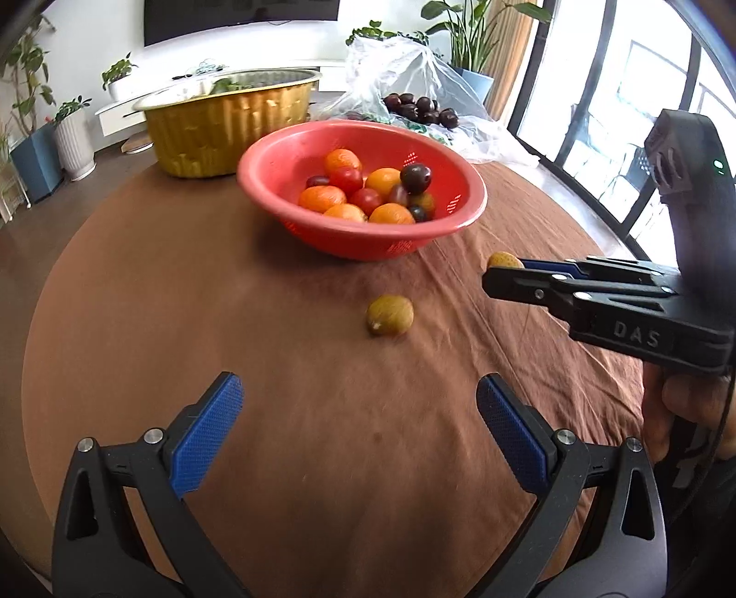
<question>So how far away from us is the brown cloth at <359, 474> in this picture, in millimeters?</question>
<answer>About 123 mm.</answer>
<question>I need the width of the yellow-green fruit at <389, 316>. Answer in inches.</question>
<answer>About 1.1 in.</answer>
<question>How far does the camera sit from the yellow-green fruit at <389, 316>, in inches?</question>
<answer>About 6.4 in.</answer>
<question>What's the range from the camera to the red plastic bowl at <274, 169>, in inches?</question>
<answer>About 8.9 in.</answer>
